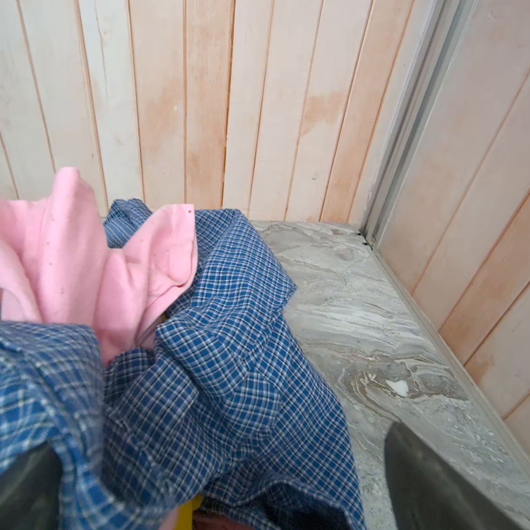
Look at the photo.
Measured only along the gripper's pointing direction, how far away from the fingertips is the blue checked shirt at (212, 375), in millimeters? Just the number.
77
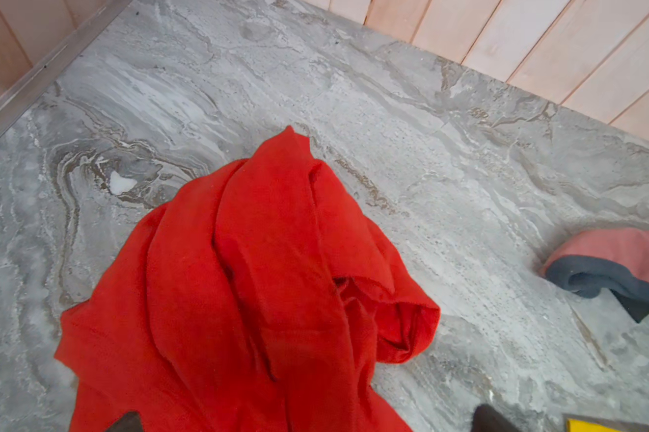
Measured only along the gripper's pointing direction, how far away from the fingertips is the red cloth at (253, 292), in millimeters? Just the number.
70
